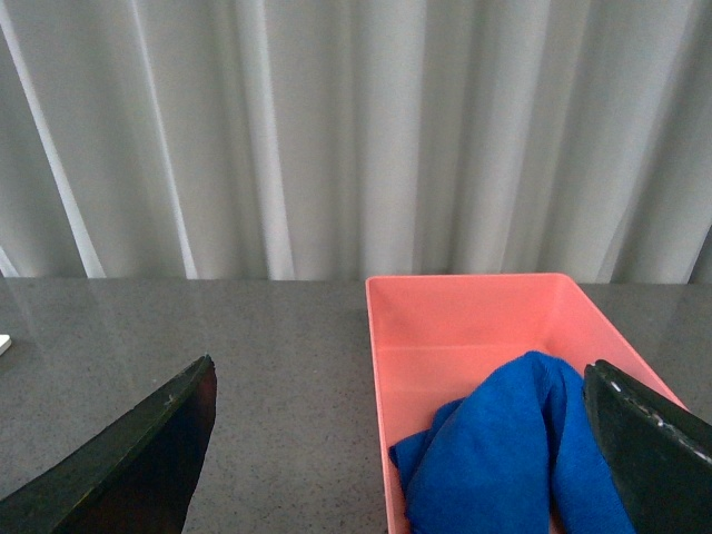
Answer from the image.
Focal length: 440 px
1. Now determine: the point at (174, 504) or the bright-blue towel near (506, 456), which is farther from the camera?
bright-blue towel near (506, 456)
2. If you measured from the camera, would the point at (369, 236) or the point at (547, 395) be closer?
point at (547, 395)
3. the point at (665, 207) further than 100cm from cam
no
